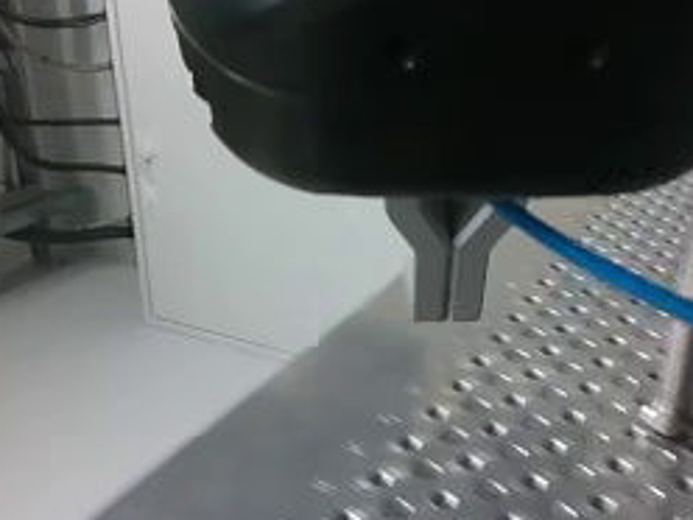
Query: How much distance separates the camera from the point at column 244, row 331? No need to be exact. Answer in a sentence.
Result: The z-distance from the camera to the point at column 244, row 331 is 1.7 meters.
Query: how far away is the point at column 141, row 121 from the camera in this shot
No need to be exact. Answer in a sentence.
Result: The depth of the point at column 141, row 121 is 1.6 meters.
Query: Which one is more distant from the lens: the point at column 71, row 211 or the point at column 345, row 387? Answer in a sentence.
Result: Comparing how far the point at column 71, row 211 and the point at column 345, row 387 are from the camera, the farther is the point at column 71, row 211.
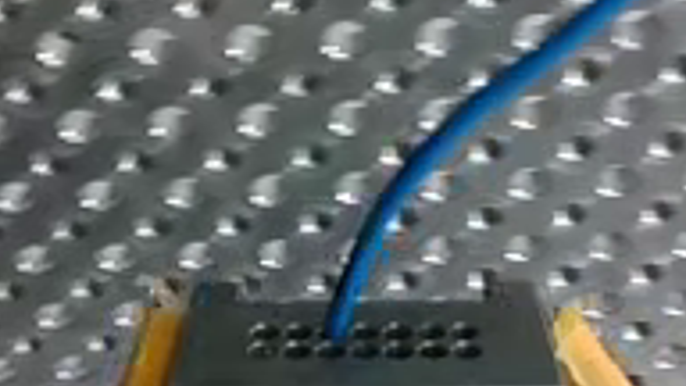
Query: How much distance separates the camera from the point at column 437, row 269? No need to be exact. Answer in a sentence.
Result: The z-distance from the camera to the point at column 437, row 269 is 0.3 meters.
